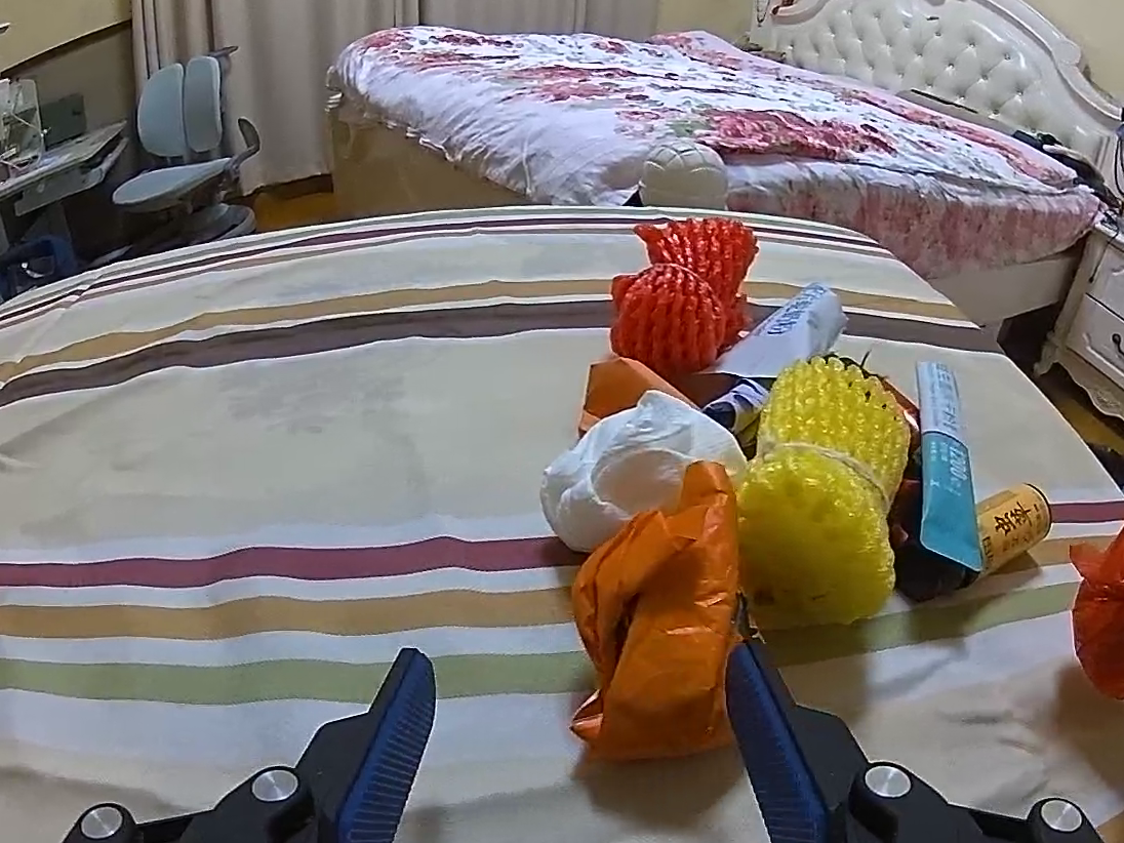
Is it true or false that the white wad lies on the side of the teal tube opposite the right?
true
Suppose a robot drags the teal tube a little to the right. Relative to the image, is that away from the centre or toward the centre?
away from the centre
